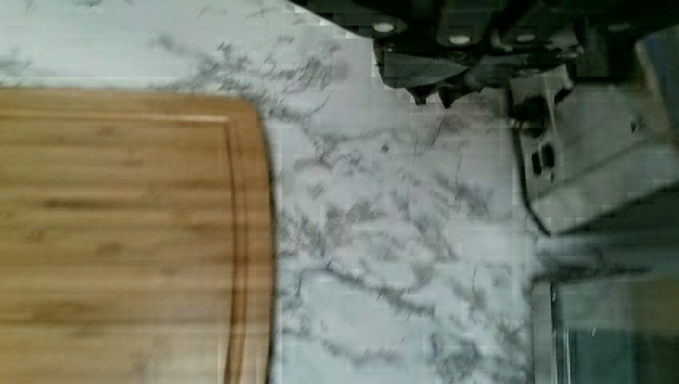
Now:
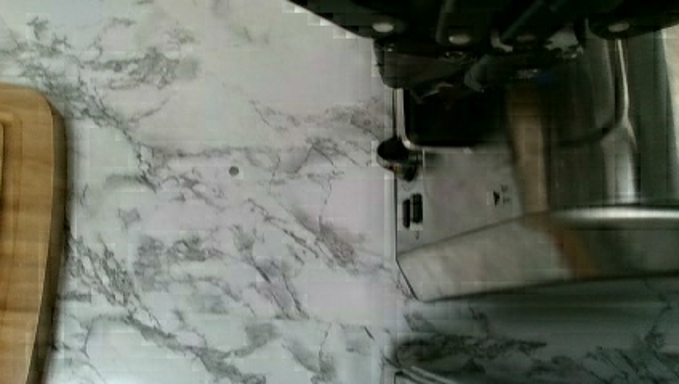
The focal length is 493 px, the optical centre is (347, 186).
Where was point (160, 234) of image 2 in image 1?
[339, 202]
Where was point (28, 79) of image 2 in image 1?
[225, 91]
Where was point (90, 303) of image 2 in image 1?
[297, 259]
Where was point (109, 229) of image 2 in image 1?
[303, 201]
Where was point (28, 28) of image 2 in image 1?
[218, 52]
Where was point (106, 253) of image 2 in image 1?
[303, 220]
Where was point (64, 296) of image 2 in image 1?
[278, 256]
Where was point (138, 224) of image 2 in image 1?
[323, 196]
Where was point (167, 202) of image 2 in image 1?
[341, 176]
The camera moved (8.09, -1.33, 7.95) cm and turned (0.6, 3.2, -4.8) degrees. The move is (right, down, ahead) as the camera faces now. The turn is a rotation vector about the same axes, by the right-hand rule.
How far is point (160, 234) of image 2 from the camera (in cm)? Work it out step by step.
Same point in image 1: (339, 202)
Lens distortion: small
Without the rotation = (339, 202) rotated by (-0.6, -3.2, 4.8) degrees = (310, 205)
Disparity in x = 310 - 160 = 150 px
Pixels from centre = 310 - 347 = -37 px
Depth = (focal length × move right - pixels from centre × move ahead) / disparity = (493 × 8.09 - (-37) × 7.95) / 150 = (3988.37 - (-294.15)) / 150 = 4282.52 / 150 = 28.6 cm
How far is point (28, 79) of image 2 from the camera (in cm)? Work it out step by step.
Same point in image 1: (225, 91)
Lens distortion: small
Without the rotation = (225, 91) rotated by (-0.6, -3.2, 4.8) degrees = (204, 84)
Disparity in x = 204 - 28 = 176 px
Pixels from centre = 204 - 347 = -143 px
Depth = (focal length × move right - pixels from centre × move ahead) / disparity = (493 × 8.09 - (-143) × 7.95) / 176 = (3988.37 - (-1136.85)) / 176 = 5125.22 / 176 = 29.1 cm
